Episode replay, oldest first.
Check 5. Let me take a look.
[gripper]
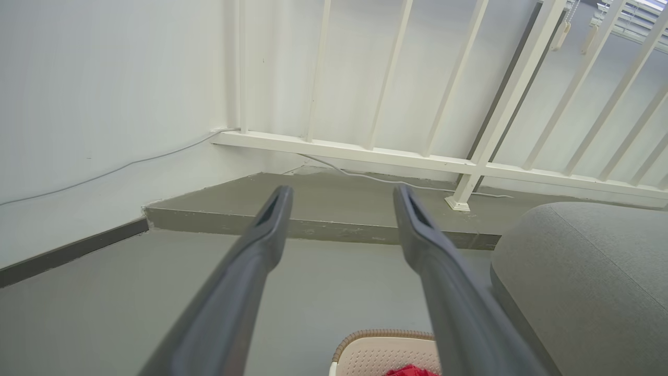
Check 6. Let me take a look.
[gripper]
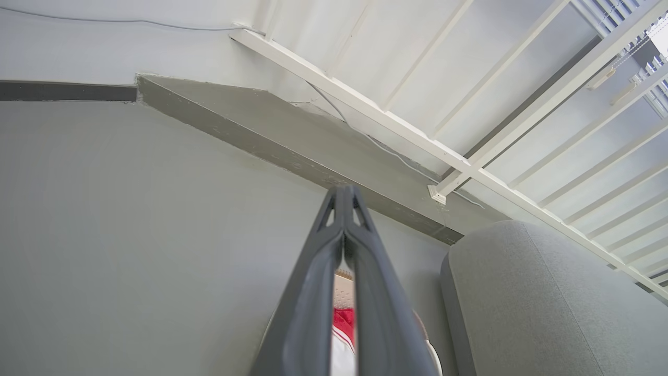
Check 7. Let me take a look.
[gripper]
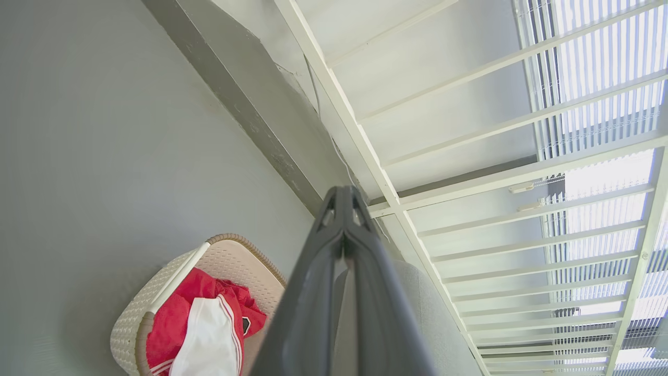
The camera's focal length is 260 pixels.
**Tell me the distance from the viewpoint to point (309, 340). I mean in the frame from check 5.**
It's 541mm away.

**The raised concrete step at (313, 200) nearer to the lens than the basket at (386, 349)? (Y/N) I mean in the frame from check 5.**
N

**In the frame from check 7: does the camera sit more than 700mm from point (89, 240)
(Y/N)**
N

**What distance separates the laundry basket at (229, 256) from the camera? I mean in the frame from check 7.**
Looks like 473mm.

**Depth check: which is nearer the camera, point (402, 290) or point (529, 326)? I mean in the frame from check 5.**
The nearer one is point (529, 326).

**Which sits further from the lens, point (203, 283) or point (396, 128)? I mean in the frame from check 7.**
Point (396, 128) is deeper.

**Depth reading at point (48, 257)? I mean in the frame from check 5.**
547mm, roughly.

